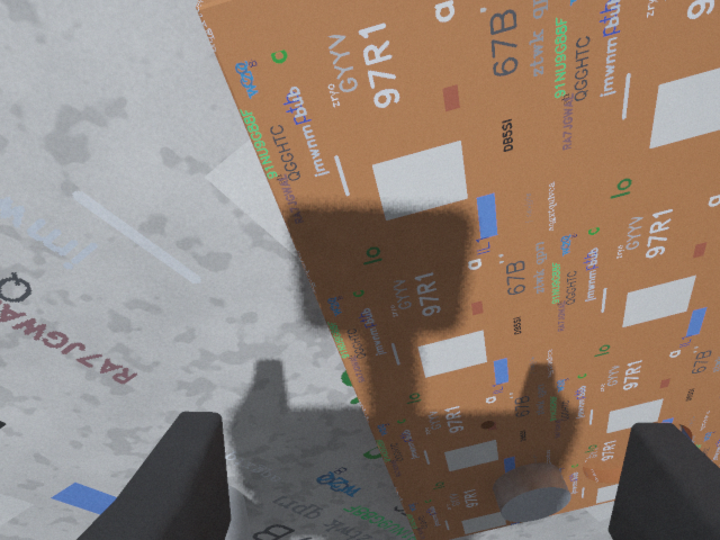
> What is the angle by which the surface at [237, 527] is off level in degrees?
78
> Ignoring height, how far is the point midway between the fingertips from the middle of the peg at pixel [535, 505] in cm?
11.6
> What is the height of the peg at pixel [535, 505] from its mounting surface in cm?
0.9
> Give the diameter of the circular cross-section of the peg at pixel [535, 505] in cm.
2.6
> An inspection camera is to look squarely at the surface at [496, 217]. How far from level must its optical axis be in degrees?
90
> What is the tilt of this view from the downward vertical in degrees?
40
